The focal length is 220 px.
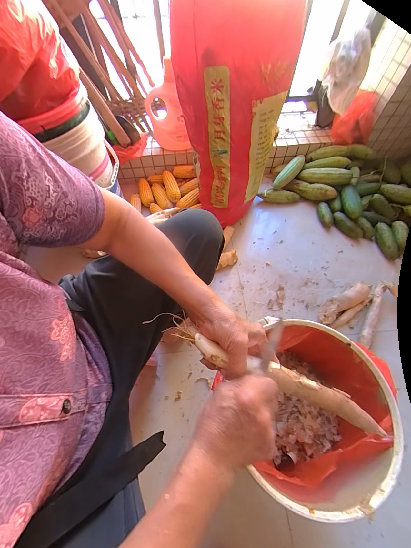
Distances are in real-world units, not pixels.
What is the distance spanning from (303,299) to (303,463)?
0.484 metres

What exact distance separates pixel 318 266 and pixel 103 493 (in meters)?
0.849

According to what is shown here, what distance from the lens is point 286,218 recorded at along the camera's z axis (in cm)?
96.3

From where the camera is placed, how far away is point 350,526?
0.494 meters

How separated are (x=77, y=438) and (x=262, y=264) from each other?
72.6cm

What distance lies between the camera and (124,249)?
30.2cm

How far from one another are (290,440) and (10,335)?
463mm

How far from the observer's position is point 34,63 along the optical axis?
45.0 cm

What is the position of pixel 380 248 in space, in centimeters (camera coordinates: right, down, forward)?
(67.8, -10.1, 84.6)

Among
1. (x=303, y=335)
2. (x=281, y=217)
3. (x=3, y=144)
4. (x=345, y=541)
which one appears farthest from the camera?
(x=281, y=217)

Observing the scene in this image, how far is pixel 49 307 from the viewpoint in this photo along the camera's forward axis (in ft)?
0.627

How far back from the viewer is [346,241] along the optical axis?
2.924 feet

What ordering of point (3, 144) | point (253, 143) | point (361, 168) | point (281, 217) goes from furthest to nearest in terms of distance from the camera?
point (361, 168) > point (281, 217) > point (253, 143) > point (3, 144)

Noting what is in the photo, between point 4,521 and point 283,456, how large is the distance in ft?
1.392

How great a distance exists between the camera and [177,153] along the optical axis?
961 millimetres

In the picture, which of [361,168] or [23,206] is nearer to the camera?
[23,206]

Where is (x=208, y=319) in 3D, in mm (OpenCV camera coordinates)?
(4, 62, 301)

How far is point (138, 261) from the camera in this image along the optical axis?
308 millimetres

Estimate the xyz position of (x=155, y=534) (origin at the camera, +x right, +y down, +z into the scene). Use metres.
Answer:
(-0.043, 0.221, 0.185)

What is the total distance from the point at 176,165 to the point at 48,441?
1.018m

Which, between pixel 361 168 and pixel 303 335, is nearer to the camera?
pixel 303 335

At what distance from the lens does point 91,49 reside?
2.287ft

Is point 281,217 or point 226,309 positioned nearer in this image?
point 226,309
